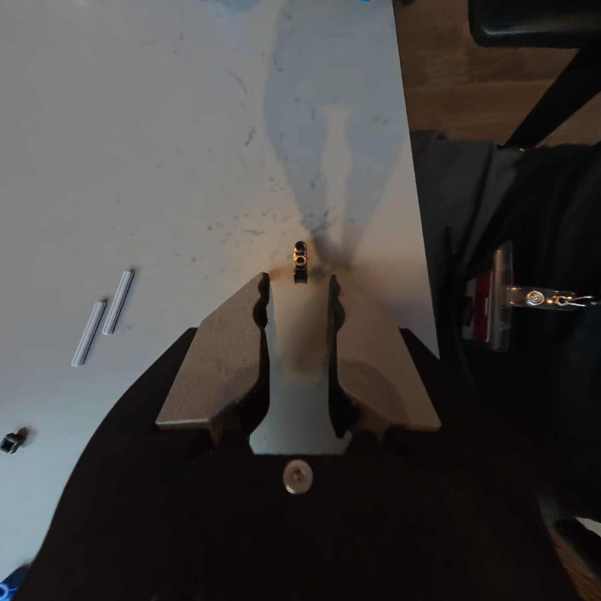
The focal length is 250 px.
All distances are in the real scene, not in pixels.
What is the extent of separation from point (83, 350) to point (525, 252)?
304 mm

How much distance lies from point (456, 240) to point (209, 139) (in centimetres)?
23.4

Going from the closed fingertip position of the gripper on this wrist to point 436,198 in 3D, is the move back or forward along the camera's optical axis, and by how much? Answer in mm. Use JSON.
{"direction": "forward", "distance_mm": 99}

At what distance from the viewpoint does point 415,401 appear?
6.8 cm

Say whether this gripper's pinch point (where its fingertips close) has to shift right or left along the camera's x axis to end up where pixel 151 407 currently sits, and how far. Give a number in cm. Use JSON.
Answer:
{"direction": "left", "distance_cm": 3.9}

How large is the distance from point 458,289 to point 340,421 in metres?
0.21

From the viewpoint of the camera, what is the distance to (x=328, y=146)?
0.17m

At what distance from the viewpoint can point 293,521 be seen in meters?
0.04

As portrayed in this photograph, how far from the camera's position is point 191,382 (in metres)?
0.07

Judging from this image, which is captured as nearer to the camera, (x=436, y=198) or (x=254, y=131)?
(x=254, y=131)

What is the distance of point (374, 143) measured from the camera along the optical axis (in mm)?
166

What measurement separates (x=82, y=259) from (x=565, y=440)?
0.34 m

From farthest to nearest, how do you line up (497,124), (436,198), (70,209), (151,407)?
(497,124) → (436,198) → (70,209) → (151,407)

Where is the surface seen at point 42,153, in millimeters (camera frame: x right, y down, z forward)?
(-163, -93, 159)

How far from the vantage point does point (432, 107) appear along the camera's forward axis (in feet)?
3.01

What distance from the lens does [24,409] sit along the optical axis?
0.14 m

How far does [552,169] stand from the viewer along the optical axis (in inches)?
8.21

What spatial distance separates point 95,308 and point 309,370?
5.18 inches

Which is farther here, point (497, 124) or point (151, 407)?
point (497, 124)

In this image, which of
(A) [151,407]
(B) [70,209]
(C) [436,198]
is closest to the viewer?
(A) [151,407]

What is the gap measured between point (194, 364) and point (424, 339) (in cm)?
13.3

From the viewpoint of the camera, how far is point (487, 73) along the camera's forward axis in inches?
36.82

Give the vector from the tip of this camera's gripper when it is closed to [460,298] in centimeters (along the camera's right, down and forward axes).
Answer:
(14.6, 1.3, 7.7)

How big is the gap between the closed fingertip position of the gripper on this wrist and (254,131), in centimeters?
10.0

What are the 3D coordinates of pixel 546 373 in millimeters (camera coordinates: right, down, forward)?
(171, 51, 175)

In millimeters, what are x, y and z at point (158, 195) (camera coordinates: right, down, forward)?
(-89, -66, 159)

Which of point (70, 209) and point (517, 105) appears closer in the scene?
point (70, 209)
